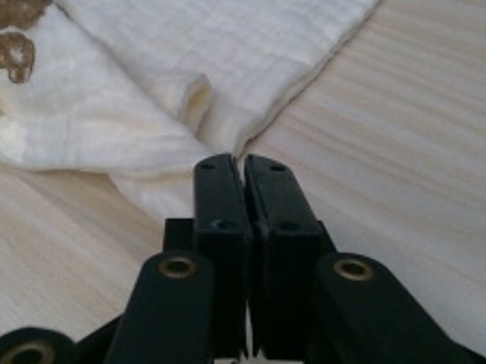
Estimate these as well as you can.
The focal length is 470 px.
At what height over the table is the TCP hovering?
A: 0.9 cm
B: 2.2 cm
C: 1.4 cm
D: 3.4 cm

D

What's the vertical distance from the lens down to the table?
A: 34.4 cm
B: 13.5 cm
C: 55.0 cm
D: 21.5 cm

B

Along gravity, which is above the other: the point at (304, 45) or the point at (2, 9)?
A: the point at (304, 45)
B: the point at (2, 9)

B

